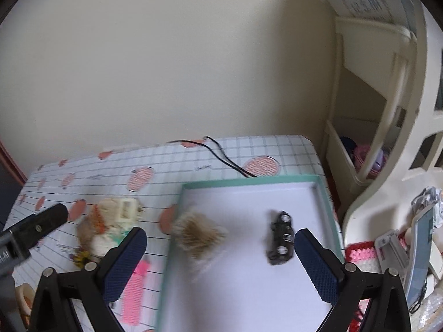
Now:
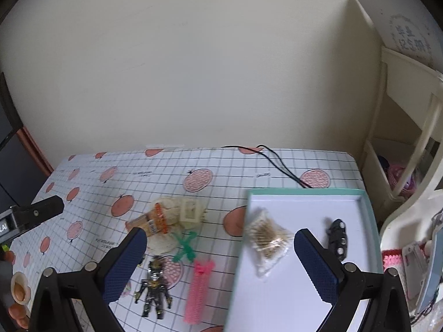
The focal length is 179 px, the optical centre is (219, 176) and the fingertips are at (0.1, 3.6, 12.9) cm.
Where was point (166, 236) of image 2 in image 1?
[106, 237]
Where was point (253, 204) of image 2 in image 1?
[185, 199]
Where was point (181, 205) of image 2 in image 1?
[119, 205]
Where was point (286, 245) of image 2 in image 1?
[218, 243]
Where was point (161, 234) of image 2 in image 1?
[101, 236]
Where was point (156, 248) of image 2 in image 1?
[97, 249]
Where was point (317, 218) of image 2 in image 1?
[259, 211]
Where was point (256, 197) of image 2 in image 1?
[189, 192]
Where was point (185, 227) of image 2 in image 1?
[123, 227]
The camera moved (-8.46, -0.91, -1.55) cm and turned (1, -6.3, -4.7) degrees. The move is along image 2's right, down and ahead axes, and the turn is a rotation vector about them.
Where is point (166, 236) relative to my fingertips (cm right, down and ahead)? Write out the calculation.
In image 1: (106, 237)
Lens distortion: too large to triangulate
Depth by eye ≈ 27.4 cm
Right of the camera ≈ -8.7 cm
Down from the camera ≈ 9.8 cm
From the fingertips = (right, down, depth) - fingertips = (-8.7, 9.8, 27.4) - (0.1, 3.6, 12.9) = (-8.8, 6.2, 14.5) cm
Would the fingertips close on that exact spot? no
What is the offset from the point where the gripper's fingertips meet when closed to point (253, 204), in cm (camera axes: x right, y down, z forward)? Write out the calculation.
In image 1: (185, 199)
Lens distortion: small
With the camera's turn undone = (185, 199) rotated by (-1, 6.3, 4.7) degrees = (203, 200)
Disparity in x = 203 - 253 = -50 px
Pixels from centre = 203 - 219 = -16 px
Depth = (focal length * move right - pixels from centre * move ahead) / disparity = (179 * (-8.46) - (-16) * (-1.55)) / (-50) = (-1514.34 - 24.8) / (-50) = -1539.14 / (-50) = 30.8 cm
Right of the camera ≈ 6.0 cm
Down from the camera ≈ 4.8 cm
From the fingertips = (right, down, depth) - fingertips = (6.0, 4.8, 30.8) - (0.1, 3.6, 12.9) = (5.9, 1.2, 17.9) cm
Would the fingertips close on that exact spot? no
